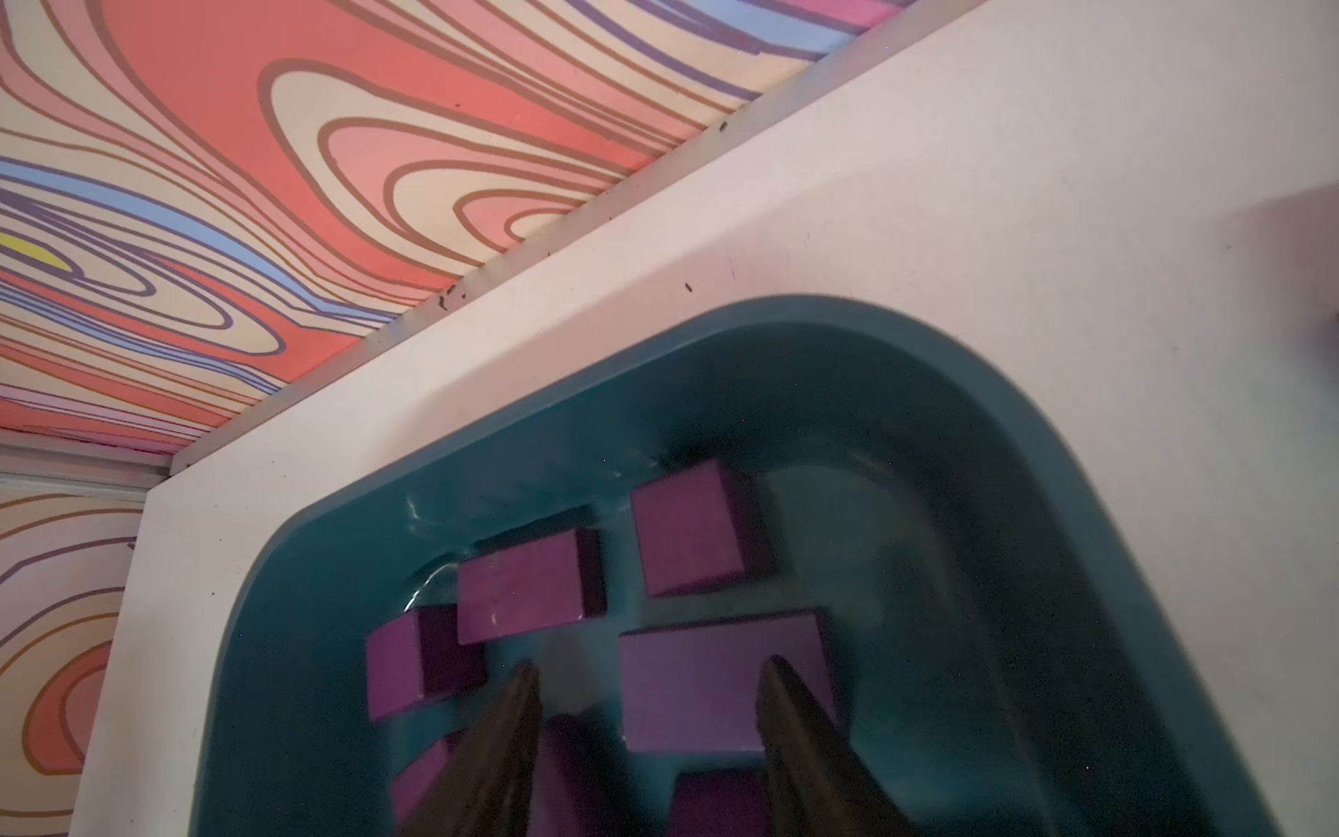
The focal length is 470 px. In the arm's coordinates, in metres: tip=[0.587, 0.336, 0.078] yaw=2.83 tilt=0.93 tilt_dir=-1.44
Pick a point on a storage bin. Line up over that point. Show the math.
Storage bin: pixel (1013, 407)
Going straight down, the gripper lands at: (725, 663)
Offset right in the picture: about 0.067 m
Offset up in the picture: about 0.040 m
Picture right, in the arm's axes = (cos(yaw), sin(yaw)) = (cos(2.83), sin(2.83)) = (-0.952, 0.307)
Picture up, in the arm's axes = (-sin(yaw), cos(yaw)) = (-0.307, -0.952)
Move = offset right * picture right + offset up * picture up = 0.067 * (-0.952, 0.307) + 0.040 * (-0.307, -0.952) = (-0.076, -0.018) m
Goal = tip + move = (0.587, 0.336) + (-0.076, -0.018) = (0.511, 0.318) m
Length of the move = sqrt((-0.076)^2 + (-0.018)^2) = 0.078 m
Lined up already (within 0.02 m)? 0.078 >= 0.02, so no
